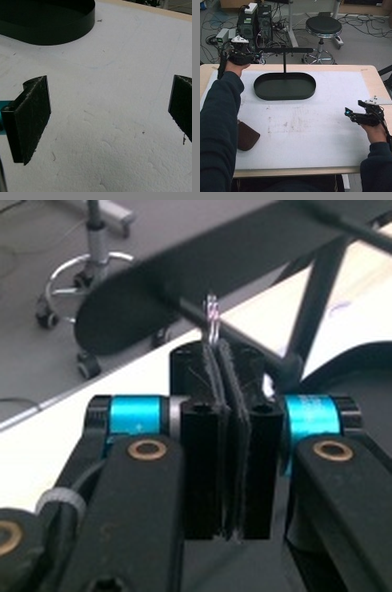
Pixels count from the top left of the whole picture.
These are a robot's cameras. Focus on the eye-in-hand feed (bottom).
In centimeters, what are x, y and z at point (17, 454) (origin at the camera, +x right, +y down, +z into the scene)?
(-12.2, 4.0, 30.7)

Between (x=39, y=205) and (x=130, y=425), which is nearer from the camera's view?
(x=130, y=425)

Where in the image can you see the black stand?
(313, 224)

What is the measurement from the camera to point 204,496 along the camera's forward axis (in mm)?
88

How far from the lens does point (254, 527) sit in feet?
0.292

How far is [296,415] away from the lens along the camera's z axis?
8.9 centimetres

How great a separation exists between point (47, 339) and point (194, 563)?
3.692 feet

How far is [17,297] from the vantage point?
1373 mm

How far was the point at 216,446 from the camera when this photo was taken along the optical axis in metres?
0.085

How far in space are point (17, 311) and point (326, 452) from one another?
1.397 meters

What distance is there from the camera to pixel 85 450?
85 mm

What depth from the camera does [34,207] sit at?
1.731 meters

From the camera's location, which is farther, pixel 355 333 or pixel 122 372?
pixel 355 333

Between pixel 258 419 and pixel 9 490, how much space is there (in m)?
0.248

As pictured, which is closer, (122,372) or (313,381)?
(313,381)

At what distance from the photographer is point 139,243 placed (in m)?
1.628

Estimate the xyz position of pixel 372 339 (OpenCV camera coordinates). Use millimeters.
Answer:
(146, -47, 384)

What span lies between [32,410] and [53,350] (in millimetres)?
211
